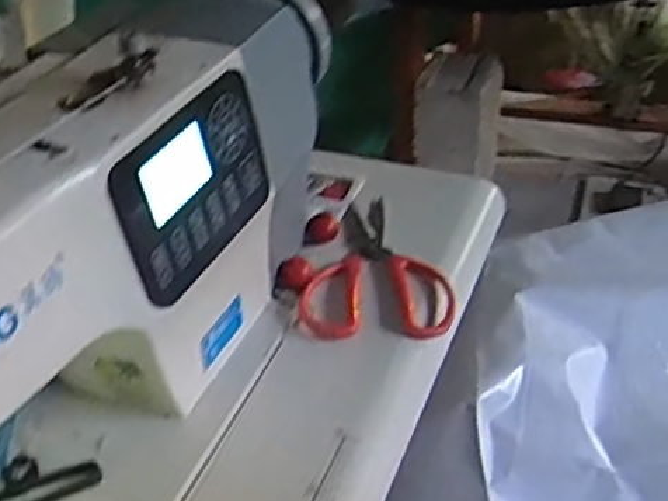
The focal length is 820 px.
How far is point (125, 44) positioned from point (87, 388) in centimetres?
26.0

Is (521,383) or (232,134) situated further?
(521,383)

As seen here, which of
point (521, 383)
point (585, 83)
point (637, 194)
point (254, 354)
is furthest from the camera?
point (585, 83)

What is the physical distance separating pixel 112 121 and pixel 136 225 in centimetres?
6.3

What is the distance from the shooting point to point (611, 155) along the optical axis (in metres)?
2.15

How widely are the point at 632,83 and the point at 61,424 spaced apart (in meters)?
1.78

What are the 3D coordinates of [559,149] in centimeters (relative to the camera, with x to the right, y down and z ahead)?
(58.2, -26.2, 216.5)

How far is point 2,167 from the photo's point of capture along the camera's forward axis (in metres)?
0.44

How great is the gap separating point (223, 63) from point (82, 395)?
0.27 meters

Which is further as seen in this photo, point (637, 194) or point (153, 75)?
point (637, 194)

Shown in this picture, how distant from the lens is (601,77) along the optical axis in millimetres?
2220

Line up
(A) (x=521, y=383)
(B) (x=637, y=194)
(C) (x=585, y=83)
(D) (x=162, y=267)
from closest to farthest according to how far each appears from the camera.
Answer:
(D) (x=162, y=267), (A) (x=521, y=383), (B) (x=637, y=194), (C) (x=585, y=83)

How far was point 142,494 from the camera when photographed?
535 millimetres

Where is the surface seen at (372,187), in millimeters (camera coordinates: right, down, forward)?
(39, -65, 845)

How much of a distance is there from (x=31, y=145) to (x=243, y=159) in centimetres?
16.0

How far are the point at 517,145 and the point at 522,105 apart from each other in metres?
0.15

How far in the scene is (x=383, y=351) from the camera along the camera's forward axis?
636 mm

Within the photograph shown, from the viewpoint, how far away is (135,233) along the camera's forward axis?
479 mm

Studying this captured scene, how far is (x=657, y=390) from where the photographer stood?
86.9 centimetres

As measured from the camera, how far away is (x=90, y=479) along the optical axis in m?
0.54

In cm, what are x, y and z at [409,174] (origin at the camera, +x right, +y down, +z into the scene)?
(7.6, -7.7, 83.8)

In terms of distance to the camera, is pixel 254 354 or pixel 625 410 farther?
pixel 625 410

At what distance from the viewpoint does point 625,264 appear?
0.97m
